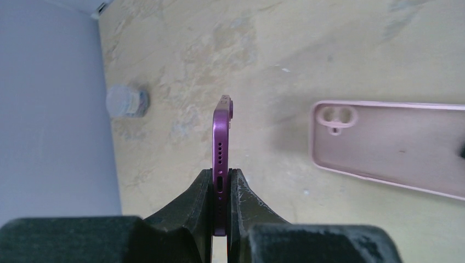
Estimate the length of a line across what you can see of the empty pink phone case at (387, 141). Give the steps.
Actual size: about 8.0 cm
Edge pixels: (386, 183), (389, 102)
Size in pixels = sqrt((389 - 386)^2 + (183 - 102)^2) = 81 px
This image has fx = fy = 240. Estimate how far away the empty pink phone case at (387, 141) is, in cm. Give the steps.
Distance from the camera = focal length * actual size / size in pixels = 240 * 8.0 / 81 = 23.7 cm
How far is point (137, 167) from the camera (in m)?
0.47
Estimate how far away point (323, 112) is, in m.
0.27
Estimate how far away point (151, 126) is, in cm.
44.5
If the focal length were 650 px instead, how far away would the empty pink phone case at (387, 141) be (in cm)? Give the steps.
Distance from the camera = focal length * actual size / size in pixels = 650 * 8.0 / 81 = 64.2 cm
